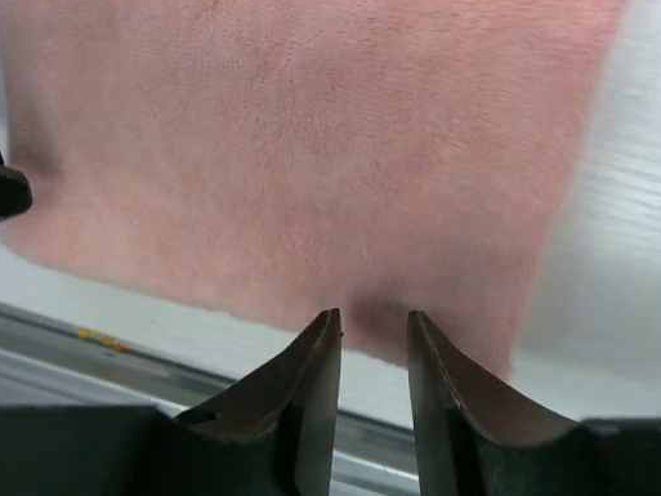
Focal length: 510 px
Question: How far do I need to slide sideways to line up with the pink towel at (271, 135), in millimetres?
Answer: left by 30 millimetres

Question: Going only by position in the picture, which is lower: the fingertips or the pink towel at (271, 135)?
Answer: the fingertips

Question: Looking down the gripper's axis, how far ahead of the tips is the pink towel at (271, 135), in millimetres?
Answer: 41 millimetres

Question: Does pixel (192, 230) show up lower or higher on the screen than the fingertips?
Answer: higher

